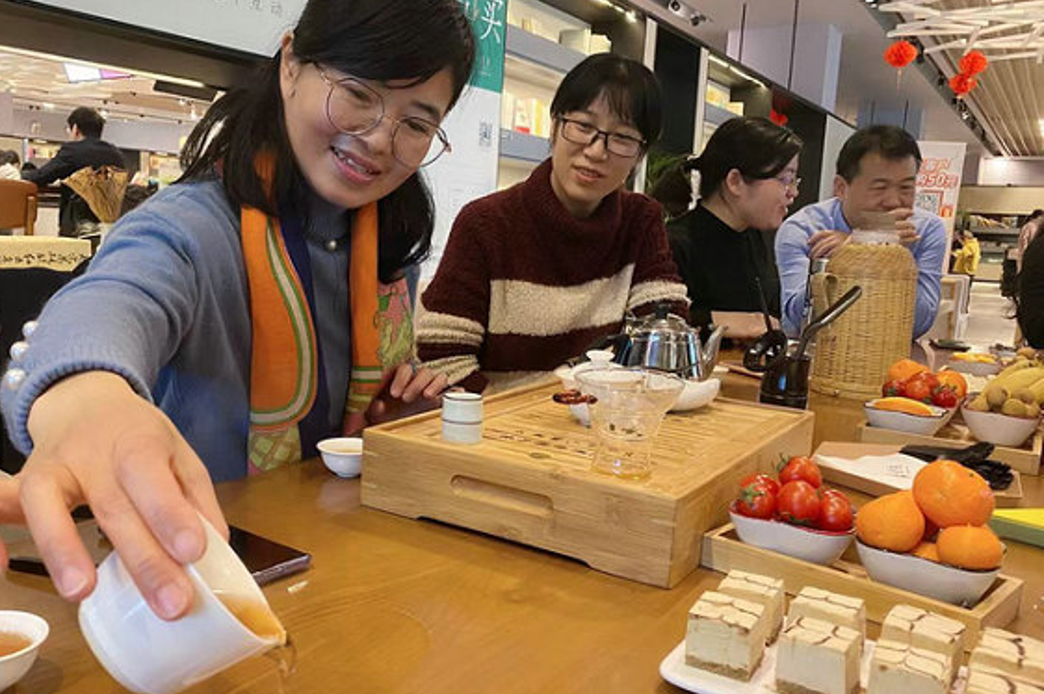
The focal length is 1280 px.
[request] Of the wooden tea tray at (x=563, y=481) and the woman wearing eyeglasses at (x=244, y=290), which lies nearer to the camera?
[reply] The wooden tea tray.
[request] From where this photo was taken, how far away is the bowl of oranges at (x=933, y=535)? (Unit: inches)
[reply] 40.7in.
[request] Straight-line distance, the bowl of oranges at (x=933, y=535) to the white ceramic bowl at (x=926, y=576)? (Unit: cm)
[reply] 5.5cm.
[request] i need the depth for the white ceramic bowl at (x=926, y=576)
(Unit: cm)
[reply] 99.0cm.
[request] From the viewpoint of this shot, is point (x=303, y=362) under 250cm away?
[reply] Yes.
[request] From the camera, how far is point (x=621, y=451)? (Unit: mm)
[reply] 1129mm.
